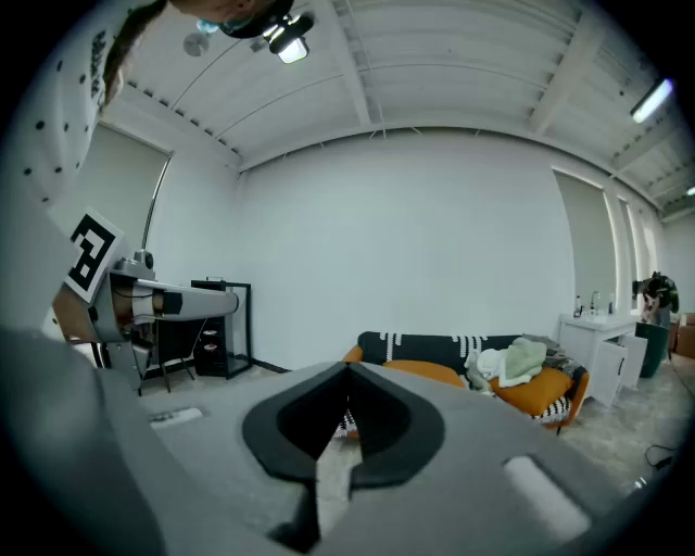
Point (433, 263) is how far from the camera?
Its depth is about 50.1 inches.
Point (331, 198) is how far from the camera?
Its depth is about 62.3 inches.
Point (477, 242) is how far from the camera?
Its depth is about 46.1 inches.
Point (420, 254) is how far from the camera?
Its depth is about 51.5 inches.
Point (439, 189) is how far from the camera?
Its depth is about 50.7 inches.
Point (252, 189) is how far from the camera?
Its depth is about 76.9 inches.
